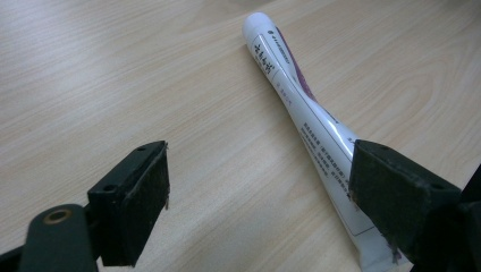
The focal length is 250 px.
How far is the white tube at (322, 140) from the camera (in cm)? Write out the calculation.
Physical span ≈ 2.4 cm
Edge pixels: (307, 148), (346, 128)
Span in the image = √((346 - 307)² + (148 - 128)²) = 44 px
Distance = focal length × physical span / span in the image = 250 × 2.4 / 44 = 13.6 cm
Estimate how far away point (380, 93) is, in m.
0.20
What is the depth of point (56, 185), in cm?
14.0
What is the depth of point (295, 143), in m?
0.17
